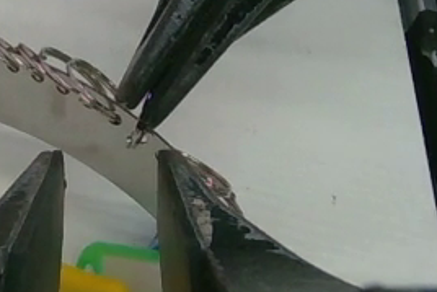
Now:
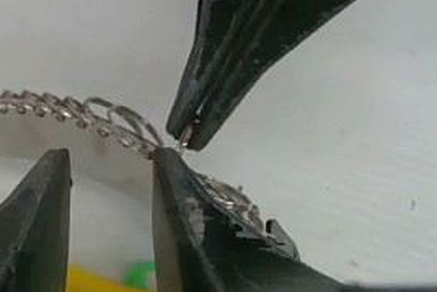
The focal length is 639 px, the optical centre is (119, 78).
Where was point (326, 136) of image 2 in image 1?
[240, 136]
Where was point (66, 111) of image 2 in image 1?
moved
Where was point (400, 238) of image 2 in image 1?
[328, 234]
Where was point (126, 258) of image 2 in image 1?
hidden
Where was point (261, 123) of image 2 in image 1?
[171, 127]
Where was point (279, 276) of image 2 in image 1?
on the gripper
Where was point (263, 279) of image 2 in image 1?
on the gripper
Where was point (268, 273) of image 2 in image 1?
on the gripper
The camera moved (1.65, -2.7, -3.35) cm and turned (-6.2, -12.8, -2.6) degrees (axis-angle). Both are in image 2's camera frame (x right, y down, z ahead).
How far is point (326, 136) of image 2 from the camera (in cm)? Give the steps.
In image 1: (240, 136)
Lens distortion: small
With the camera's turn undone = (240, 136) rotated by (6.2, 12.8, 2.6) degrees = (395, 77)
Shift in x = 395 − 326 = 69 px
Pixels from centre = 395 − 119 = 276 px
Depth = (focal length × move right − pixels from centre × move ahead) ÷ shift = (639 × 1.65 − 276 × (-3.35)) ÷ 69 = (1054.35 − (-924.6)) ÷ 69 = 1978.95 ÷ 69 = 28.7 cm
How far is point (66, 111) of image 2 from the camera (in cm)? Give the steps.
In image 1: it moved, so can't triangulate
Depth by eye ≈ 21.5 cm
